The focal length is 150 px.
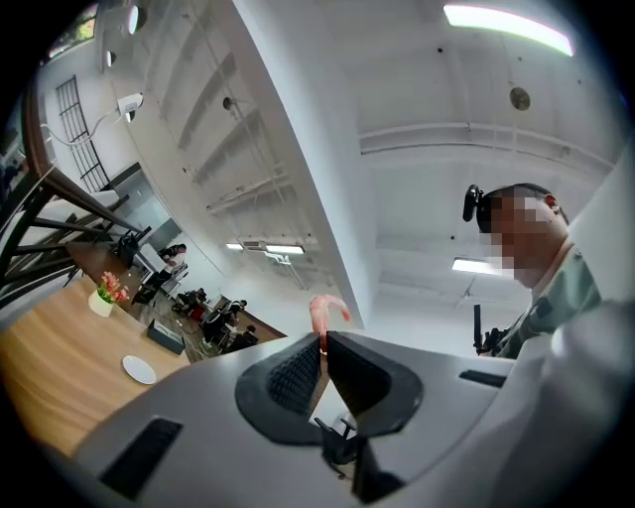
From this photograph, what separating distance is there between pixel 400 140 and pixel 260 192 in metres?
2.900

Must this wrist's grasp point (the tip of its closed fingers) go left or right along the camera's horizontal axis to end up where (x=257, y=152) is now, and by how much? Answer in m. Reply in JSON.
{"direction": "left", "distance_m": 1.265}

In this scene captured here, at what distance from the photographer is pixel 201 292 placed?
4351 millimetres

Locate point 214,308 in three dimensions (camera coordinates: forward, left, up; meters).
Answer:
(5.036, 4.097, -1.988)

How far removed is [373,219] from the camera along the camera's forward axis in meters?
2.312

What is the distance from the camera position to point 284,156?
3.096ft

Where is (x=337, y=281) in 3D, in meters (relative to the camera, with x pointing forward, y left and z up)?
(1.840, -0.231, -0.296)

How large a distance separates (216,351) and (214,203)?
4.681 metres

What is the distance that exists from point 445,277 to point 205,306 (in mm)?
6975

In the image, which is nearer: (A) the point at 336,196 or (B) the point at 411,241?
(A) the point at 336,196

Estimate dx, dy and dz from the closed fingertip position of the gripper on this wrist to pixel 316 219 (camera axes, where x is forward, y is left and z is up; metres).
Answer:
(1.161, 0.036, 0.380)

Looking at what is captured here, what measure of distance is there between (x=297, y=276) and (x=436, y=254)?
3.084 metres

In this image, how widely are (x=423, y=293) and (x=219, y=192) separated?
243.45 inches

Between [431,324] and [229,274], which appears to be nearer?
[431,324]

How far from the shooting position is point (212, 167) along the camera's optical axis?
11.261 ft

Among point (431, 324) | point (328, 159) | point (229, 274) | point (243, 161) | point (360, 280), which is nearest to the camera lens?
point (328, 159)

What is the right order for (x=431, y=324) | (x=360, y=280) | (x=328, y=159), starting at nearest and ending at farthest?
(x=328, y=159) → (x=360, y=280) → (x=431, y=324)

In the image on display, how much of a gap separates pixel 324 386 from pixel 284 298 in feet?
8.424

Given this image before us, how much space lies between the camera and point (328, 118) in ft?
3.693

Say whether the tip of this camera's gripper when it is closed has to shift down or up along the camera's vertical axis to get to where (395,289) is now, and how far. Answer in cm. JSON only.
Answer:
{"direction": "down", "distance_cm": 62.1}

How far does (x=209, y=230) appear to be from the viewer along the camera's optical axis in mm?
5182

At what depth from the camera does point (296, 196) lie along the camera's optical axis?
288.9 cm

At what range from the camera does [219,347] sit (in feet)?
11.469

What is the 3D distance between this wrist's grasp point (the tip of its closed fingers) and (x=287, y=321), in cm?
400.1

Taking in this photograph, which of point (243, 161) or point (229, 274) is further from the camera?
point (229, 274)

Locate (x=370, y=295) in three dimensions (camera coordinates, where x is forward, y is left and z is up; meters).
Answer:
(2.688, -0.961, -0.708)

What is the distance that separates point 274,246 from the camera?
3421 millimetres
